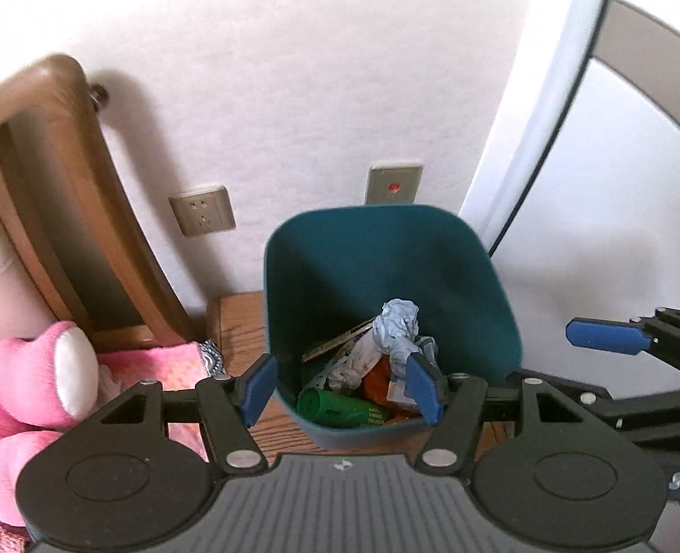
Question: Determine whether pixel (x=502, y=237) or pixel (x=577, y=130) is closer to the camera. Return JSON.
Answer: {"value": "pixel (x=577, y=130)"}

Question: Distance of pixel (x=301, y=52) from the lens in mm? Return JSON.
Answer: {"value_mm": 310}

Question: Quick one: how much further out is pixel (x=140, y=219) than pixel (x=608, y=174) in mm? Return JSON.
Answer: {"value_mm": 136}

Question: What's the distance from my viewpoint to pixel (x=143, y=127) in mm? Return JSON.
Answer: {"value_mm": 327}

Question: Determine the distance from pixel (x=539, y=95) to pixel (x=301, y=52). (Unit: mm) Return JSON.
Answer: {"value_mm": 296}

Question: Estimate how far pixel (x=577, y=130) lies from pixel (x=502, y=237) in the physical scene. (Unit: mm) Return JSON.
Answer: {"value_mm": 250}

